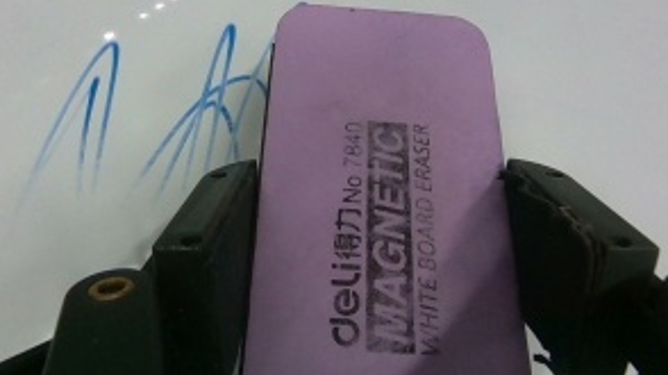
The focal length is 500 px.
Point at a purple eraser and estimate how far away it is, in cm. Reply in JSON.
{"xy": [385, 353], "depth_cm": 7.7}
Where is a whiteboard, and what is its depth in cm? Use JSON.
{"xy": [646, 23], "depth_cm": 16.5}
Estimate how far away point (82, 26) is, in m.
0.143
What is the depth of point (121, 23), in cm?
14.5
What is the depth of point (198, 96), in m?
0.136
